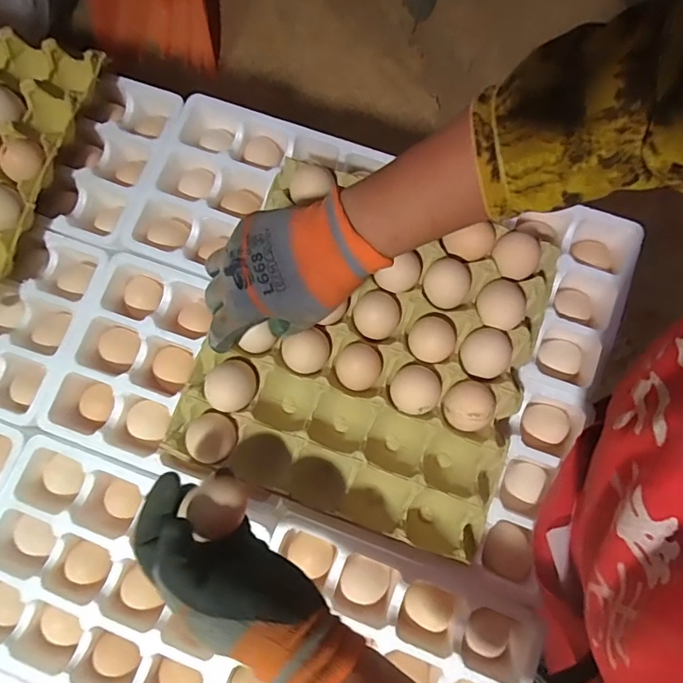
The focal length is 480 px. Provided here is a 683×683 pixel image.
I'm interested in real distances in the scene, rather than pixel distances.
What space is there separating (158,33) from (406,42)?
2.558ft

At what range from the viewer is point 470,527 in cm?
41.5

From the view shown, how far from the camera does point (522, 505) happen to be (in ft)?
1.480

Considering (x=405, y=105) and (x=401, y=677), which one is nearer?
(x=401, y=677)

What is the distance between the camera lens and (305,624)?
28.0 centimetres

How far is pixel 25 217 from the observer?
17.86 inches

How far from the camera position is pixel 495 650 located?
413 mm

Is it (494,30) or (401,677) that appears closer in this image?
(401,677)

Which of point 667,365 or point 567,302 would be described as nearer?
point 667,365

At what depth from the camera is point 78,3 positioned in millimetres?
1587

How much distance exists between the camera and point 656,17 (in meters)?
0.239

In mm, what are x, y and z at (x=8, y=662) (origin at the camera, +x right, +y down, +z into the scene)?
(-281, 271, 404)

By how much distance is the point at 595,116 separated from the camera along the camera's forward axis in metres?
0.262

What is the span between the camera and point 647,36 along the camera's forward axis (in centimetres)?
23.9

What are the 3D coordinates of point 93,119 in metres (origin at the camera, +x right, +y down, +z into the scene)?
(-0.264, -0.236, 0.510)

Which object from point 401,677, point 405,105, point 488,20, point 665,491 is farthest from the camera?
point 488,20

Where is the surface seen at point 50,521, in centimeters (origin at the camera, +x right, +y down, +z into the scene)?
(-25.7, 16.0, 42.4)

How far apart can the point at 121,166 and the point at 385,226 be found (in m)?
0.367

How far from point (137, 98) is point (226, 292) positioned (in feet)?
1.112

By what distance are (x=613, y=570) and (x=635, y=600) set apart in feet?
0.076

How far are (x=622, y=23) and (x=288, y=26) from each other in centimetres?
134.8

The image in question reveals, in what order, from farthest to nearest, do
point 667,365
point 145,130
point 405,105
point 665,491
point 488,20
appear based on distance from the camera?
point 488,20
point 405,105
point 145,130
point 667,365
point 665,491

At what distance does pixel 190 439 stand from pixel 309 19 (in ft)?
4.646
